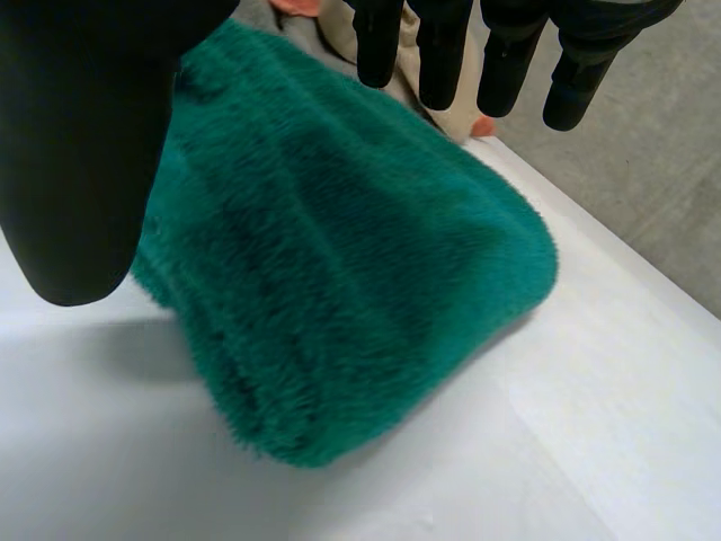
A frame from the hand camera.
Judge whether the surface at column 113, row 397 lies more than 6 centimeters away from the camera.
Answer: Yes.
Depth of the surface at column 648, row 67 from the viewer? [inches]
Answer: 24.3 inches.
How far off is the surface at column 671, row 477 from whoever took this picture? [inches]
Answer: 8.3 inches.
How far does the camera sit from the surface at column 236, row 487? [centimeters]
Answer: 12.8 centimeters.
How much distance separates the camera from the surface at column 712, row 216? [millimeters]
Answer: 568 millimeters.
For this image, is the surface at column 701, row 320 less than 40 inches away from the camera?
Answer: Yes.
